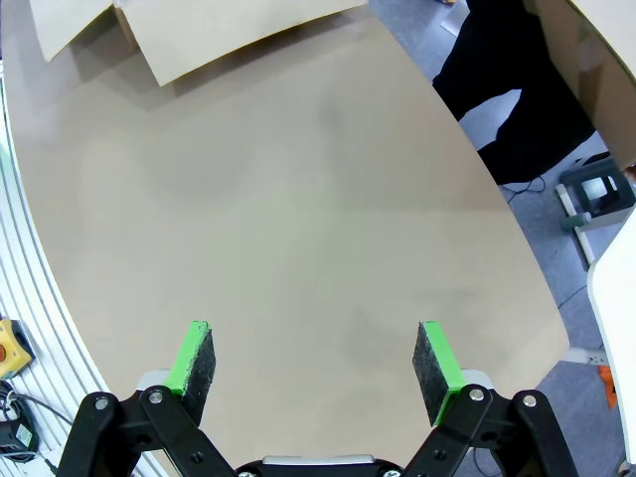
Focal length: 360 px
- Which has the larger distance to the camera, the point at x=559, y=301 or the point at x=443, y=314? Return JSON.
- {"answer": "point at x=559, y=301"}
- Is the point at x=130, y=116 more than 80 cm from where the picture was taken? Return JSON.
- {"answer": false}
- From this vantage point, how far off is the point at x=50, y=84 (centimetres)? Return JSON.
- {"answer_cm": 40.0}
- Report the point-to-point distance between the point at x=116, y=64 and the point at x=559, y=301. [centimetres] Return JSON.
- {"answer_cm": 186.8}
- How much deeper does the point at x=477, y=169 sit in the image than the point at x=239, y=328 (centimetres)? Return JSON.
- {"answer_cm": 9.1}
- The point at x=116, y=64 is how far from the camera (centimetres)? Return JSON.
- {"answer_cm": 42.5}
